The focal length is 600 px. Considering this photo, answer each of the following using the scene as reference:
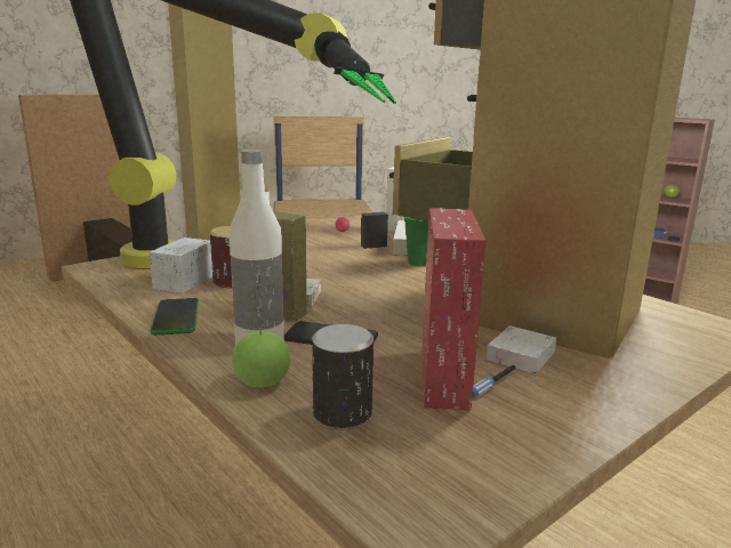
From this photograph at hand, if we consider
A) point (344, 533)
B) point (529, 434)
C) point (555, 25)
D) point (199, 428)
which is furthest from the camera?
point (199, 428)

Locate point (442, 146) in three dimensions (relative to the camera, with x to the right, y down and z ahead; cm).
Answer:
(15.3, -25.3, 118.6)

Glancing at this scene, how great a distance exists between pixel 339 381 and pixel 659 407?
42.9cm

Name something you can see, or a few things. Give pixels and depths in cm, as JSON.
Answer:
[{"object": "box", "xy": [181, 265], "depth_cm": 112.7}, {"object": "phone", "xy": [175, 316], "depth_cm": 101.7}]

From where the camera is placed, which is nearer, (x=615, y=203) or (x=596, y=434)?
(x=596, y=434)

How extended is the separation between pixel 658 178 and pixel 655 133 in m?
0.151

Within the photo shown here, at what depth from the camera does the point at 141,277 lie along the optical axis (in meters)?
1.226

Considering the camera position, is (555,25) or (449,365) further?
(555,25)

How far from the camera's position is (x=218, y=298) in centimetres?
112.4

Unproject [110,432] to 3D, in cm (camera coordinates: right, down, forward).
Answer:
(-77.5, 48.0, 181.0)

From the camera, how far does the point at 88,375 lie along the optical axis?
2.142m

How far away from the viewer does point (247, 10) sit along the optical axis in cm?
123.3

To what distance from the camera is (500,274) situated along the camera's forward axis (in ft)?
3.209

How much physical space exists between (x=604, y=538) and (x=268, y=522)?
813mm

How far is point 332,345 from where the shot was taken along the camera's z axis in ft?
2.262

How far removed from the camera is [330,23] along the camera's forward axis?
4.143ft

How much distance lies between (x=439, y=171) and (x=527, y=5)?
0.950 ft

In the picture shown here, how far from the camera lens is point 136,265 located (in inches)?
50.08
